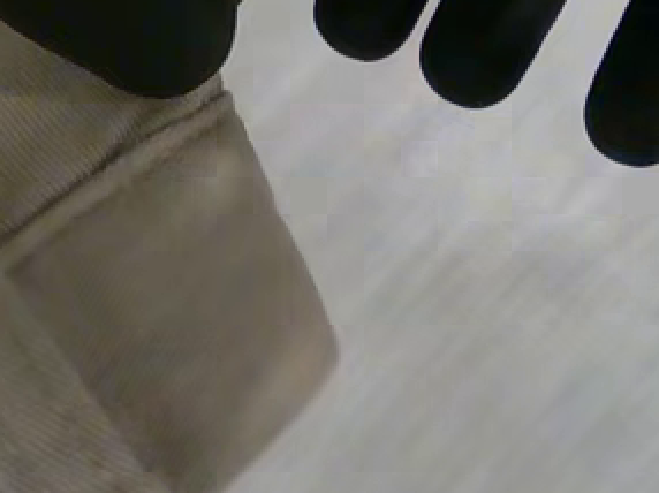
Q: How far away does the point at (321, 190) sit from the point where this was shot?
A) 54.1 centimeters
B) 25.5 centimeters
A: A
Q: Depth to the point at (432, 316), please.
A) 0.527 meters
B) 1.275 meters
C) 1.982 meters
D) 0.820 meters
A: A
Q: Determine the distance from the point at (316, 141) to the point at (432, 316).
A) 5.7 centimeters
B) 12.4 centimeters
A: B
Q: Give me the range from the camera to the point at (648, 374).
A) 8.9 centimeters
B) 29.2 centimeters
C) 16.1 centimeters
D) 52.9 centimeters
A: D
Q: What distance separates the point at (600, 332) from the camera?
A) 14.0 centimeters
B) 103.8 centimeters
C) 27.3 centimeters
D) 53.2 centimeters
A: D
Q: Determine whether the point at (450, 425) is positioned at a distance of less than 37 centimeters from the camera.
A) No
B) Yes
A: A
